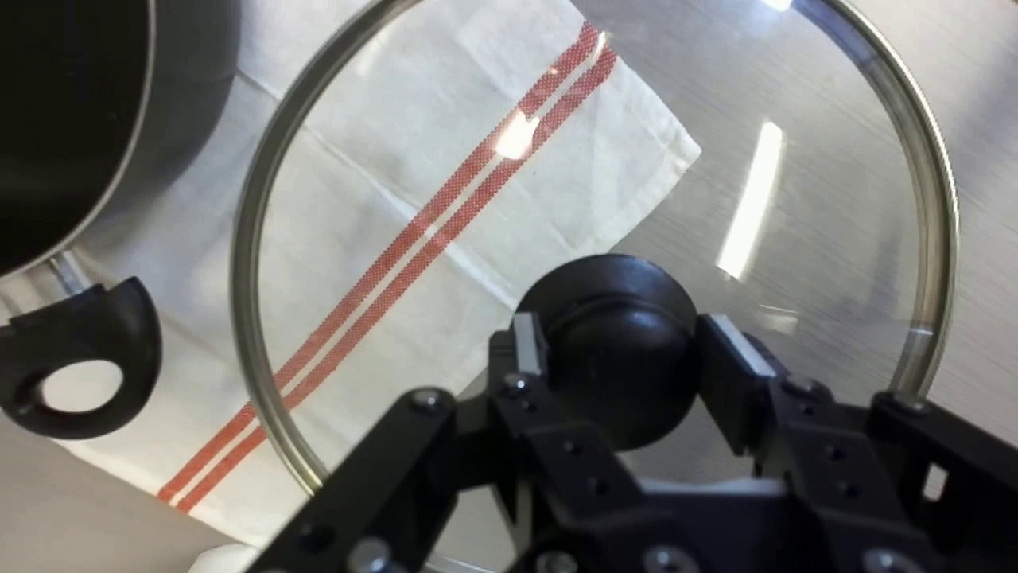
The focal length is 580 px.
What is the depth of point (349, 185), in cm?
31.4
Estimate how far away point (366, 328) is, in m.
0.346
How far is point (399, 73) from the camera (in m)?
0.294
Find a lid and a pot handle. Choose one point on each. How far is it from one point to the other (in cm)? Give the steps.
Lid: at (800, 228), depth ≈ 32.7 cm
Pot handle: at (100, 325), depth ≈ 23.3 cm
Offset in the image plane ≈ 33.0 cm
Depth offset = 32.7 − 23.3 = 9.4 cm
Straight-line distance = √(offset in the image plane² + depth offset²) = √(33.0² + 9.4²) = 34.3 cm
